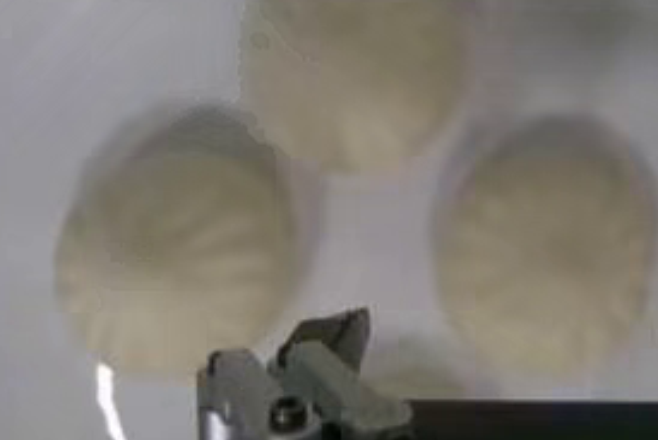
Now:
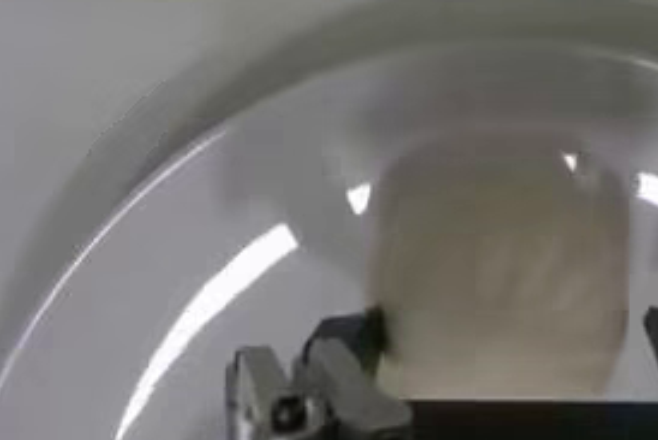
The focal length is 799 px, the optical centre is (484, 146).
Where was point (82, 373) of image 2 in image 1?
[8, 78]
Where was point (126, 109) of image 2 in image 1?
out of view
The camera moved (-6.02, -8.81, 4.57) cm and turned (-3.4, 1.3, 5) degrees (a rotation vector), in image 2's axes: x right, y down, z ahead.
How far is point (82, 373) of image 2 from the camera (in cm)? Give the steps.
Same point in image 1: (8, 78)
Lens distortion: small
Without the rotation = (8, 78) rotated by (3.4, -1.3, -5) degrees = (-26, 72)
Disparity in y = 72 - 373 = -301 px
Pixels from centre = 72 - 146 = -74 px
Depth = (focal length * move down - pixels from centre * move ahead) / disparity = (799 * (-8.81) - (-74) * 4.57) / (-301) = (-7039.19 - (-338.18)) / (-301) = -6701.01 / (-301) = 22.3 cm
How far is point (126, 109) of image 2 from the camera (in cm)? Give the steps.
Same point in image 1: out of view, so can't triangulate
Estimated depth ≈ 24.0 cm
